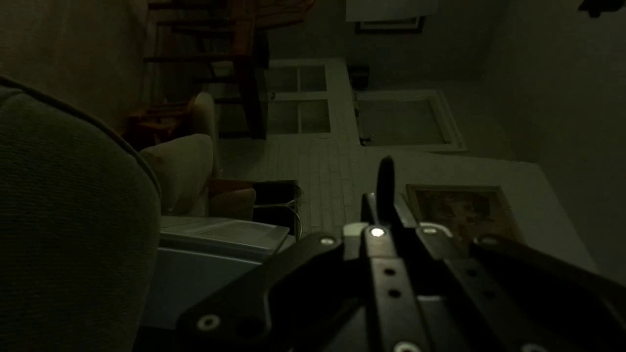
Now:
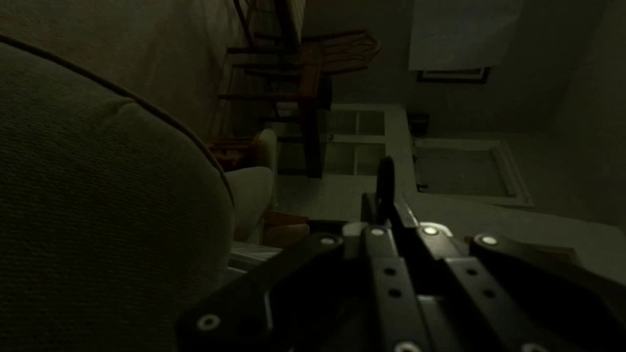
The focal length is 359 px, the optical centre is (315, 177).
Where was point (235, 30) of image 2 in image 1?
out of view
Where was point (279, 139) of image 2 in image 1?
[218, 101]
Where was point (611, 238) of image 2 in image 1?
[531, 174]
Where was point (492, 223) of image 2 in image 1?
[430, 170]
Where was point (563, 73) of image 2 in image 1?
[491, 20]
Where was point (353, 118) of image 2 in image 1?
[293, 74]
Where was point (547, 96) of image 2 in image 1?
[478, 43]
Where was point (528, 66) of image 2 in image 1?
[459, 14]
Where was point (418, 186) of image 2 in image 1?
[361, 139]
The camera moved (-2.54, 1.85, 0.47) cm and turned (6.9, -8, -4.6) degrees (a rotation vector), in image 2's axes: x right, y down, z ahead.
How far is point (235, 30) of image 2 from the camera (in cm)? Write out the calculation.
Same point in image 1: out of view, so can't triangulate
Depth ≈ 223.5 cm
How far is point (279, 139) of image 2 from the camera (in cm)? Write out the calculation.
Same point in image 1: (218, 101)
Lens distortion: small
Without the rotation = (218, 101) rotated by (-6.9, 8, 4.6) degrees = (276, 141)
Disparity in x = 276 − 279 = -3 px, too small to triangulate
Depth ≈ 263.9 cm
